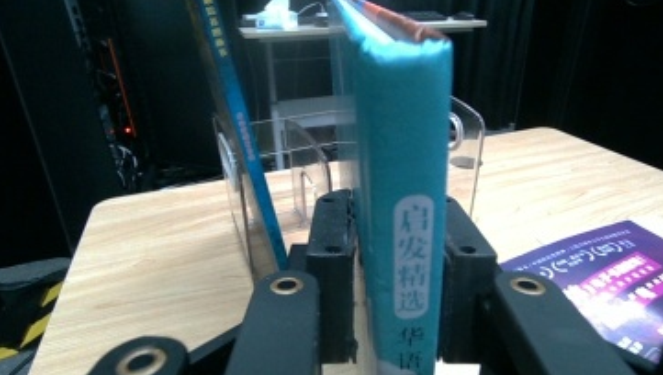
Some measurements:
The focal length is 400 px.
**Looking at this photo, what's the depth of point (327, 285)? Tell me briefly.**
The depth at point (327, 285) is 8.0 centimeters.

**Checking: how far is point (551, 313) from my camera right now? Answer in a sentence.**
From the viewpoint of this photo, point (551, 313) is 6.3 centimeters away.

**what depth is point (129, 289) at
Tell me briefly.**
Point (129, 289) appears at a camera distance of 39.4 centimeters.

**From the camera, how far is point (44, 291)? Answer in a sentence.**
In this image, the depth of point (44, 291) is roughly 131.8 centimeters.

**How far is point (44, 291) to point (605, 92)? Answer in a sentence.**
In the real scene, point (44, 291) and point (605, 92) are separated by 210.4 centimeters, point to point.

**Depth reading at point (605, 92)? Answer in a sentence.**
Relative to the camera, point (605, 92) sits at a depth of 148.0 centimeters.

